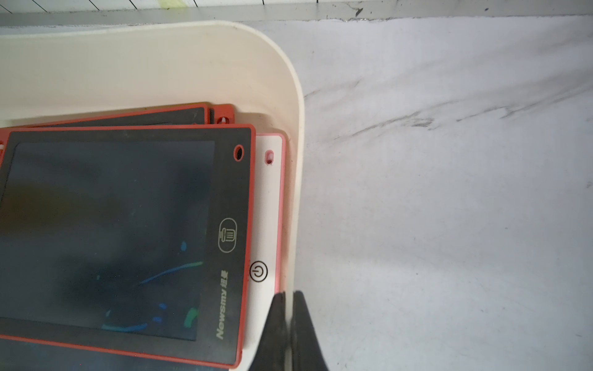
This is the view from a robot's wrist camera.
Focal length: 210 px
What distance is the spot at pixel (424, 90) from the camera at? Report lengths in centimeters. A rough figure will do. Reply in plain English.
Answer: The spot at pixel (424, 90) appears at a camera distance of 16cm.
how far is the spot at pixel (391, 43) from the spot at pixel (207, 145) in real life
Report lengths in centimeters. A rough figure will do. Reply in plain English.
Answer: The distance of the spot at pixel (207, 145) from the spot at pixel (391, 43) is about 17cm.
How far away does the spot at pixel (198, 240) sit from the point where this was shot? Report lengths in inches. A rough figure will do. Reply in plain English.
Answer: The spot at pixel (198, 240) appears at a camera distance of 5in.
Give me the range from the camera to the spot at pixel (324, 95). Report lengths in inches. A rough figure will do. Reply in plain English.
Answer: The spot at pixel (324, 95) appears at a camera distance of 7in.
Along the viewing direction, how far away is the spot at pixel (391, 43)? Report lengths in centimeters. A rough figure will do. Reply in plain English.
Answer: From the viewpoint of this photo, the spot at pixel (391, 43) is 17cm away.
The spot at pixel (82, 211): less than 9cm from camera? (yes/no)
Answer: no
